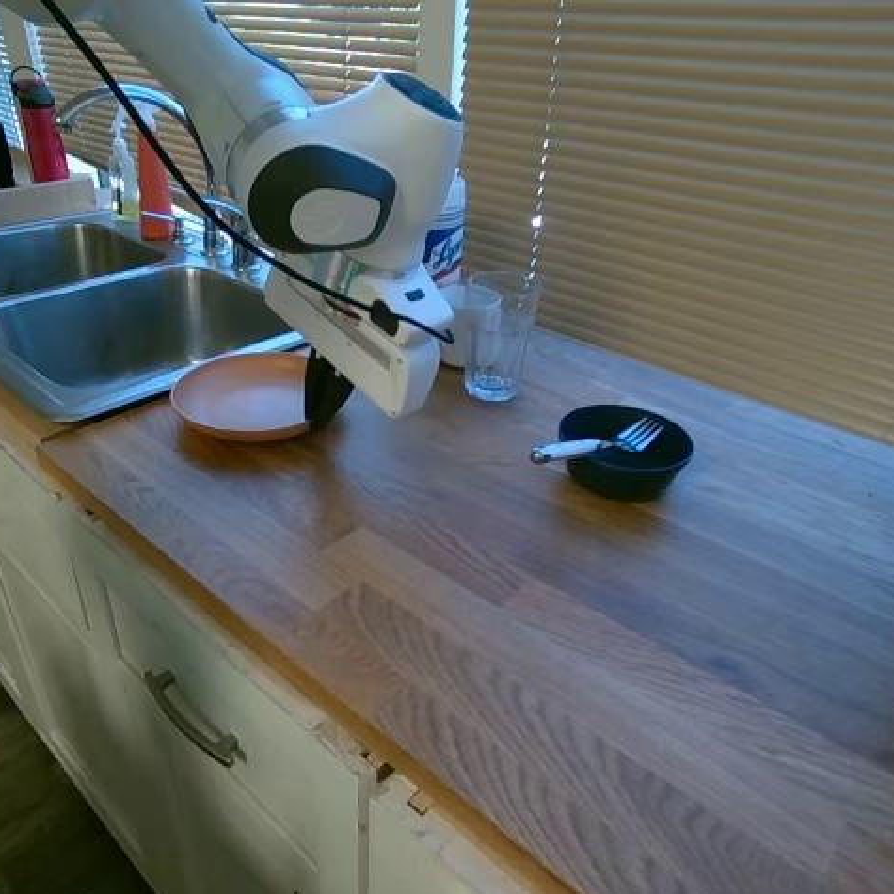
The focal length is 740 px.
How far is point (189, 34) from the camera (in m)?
0.510
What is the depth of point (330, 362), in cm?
69.6
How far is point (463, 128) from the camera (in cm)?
54.4
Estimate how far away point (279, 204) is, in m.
0.500
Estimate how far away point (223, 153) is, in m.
0.534
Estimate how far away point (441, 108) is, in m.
0.516
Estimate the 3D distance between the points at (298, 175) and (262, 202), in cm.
3.1
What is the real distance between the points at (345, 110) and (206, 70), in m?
0.113
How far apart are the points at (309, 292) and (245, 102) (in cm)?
18.5
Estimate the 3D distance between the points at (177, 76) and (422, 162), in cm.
18.5
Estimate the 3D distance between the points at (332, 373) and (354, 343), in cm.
5.5
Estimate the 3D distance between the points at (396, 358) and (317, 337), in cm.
10.1
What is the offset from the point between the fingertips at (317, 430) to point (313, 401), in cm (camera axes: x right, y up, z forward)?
-0.2, 2.7, -2.9
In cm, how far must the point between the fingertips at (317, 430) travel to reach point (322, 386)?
6.2
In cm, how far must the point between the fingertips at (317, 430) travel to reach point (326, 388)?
6.4
